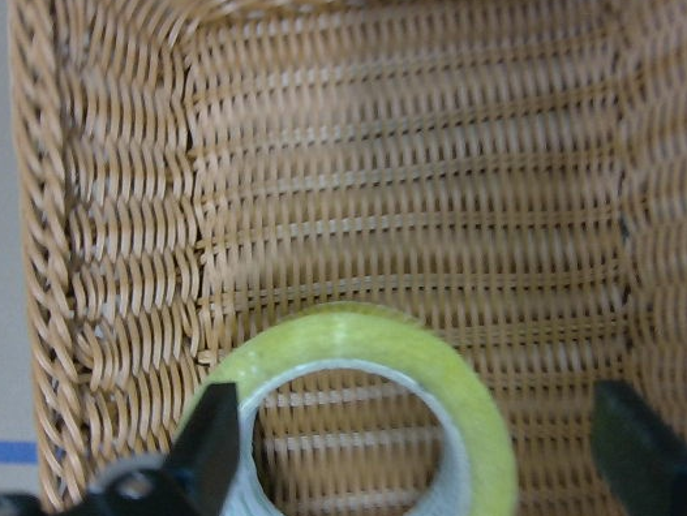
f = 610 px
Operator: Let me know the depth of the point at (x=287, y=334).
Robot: It's roughly 20.3cm from the lens.
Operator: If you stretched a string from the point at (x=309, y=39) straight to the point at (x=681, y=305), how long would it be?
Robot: Looks like 17.5cm.
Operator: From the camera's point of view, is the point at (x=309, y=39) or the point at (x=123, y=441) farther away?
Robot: Farther: the point at (x=309, y=39)
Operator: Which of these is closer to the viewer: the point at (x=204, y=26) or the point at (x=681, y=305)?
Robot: The point at (x=681, y=305) is nearer.
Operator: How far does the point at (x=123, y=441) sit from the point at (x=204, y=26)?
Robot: Roughly 16.3cm.
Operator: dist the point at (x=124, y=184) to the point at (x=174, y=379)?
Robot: They're about 7.6cm apart.
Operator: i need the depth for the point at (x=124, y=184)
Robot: Its depth is about 22.1cm.
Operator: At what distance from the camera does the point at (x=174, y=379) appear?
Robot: Approximately 23.8cm.
